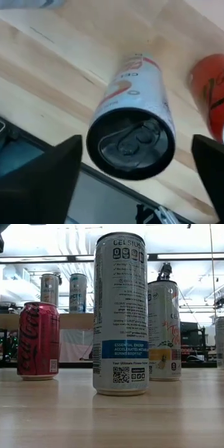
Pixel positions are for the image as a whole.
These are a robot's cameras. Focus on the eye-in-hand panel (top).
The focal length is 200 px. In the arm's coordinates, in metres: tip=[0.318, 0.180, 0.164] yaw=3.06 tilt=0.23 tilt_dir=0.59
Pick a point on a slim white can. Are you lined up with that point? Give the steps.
Slim white can: at (133, 127)
Spot straight below the gripper: (143, 132)
Offset right in the image ≈ -0.006 m
Offset up in the image ≈ 0.003 m
Image right, in the arm's axes = (cos(yaw), sin(yaw)) = (cos(3.06), sin(3.06)) = (-0.997, 0.082)
Image up, in the arm's axes = (-sin(yaw), cos(yaw)) = (-0.082, -0.997)
Move = offset right · image right + offset up · image up = -0.006 · (-0.997, 0.082) + 0.003 · (-0.082, -0.997) = (0.006, -0.003) m
New position = tip + move = (0.318, 0.180) + (0.006, -0.003) = (0.324, 0.177) m
Length of the move = √(0.006² + (-0.003)²) = 0.007 m
Lined up (within 0.02 m)? 0.007 < 0.02, so yes
